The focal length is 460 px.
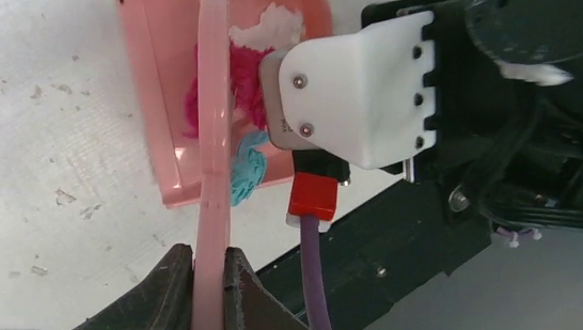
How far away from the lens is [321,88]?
18.5 centimetres

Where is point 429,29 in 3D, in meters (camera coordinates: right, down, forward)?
(0.056, -0.055, 0.204)

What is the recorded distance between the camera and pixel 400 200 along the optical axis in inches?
17.75

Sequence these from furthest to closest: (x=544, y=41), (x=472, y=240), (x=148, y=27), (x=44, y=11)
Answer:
(x=472, y=240) → (x=148, y=27) → (x=44, y=11) → (x=544, y=41)

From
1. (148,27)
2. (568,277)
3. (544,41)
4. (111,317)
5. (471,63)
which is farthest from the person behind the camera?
(568,277)

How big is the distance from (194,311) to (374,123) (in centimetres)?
11.5

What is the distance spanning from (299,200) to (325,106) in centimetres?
3.8

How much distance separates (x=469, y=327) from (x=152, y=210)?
423 millimetres

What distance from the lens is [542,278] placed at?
0.604 meters

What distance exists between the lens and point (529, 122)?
0.193 meters

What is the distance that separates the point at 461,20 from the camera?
8.21 inches

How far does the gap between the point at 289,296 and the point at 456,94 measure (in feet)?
0.879

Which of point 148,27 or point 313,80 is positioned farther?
point 148,27

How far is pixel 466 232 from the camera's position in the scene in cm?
50.5

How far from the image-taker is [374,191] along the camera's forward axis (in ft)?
1.419

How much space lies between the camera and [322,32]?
1.135ft

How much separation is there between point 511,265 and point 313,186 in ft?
1.508

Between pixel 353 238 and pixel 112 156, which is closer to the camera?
pixel 112 156

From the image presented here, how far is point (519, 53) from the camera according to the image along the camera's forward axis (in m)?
0.117

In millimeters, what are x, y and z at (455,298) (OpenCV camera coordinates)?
(181, 150, 536)

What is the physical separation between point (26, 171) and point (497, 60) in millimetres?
280

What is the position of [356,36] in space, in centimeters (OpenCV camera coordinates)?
(2.3, -4.6, 17.7)

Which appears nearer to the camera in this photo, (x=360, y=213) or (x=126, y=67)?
(x=126, y=67)
